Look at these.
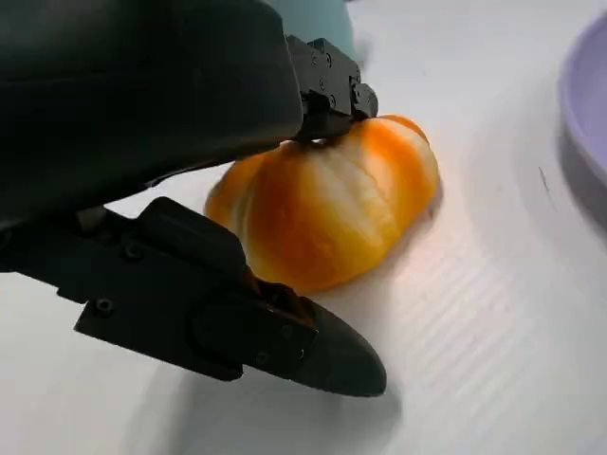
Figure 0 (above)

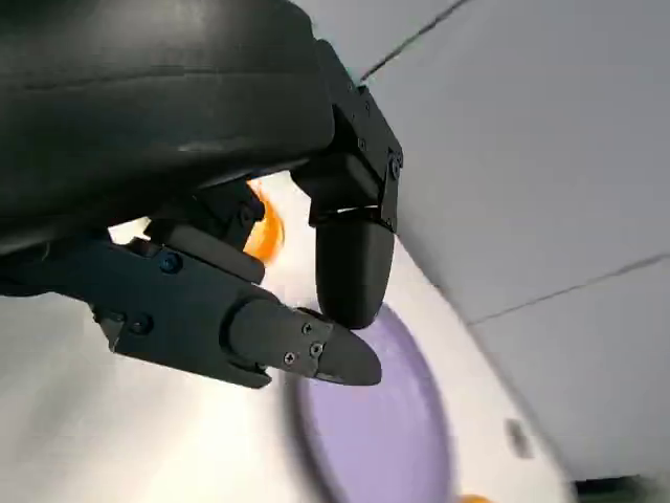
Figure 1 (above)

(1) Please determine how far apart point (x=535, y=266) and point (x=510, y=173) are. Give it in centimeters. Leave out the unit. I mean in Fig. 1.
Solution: 13.1
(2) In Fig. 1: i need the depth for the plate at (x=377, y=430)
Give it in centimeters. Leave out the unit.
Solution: 33.1
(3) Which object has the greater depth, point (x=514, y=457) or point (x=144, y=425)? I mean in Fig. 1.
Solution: point (x=514, y=457)
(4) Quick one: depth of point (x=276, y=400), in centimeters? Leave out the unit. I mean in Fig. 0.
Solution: 14.2
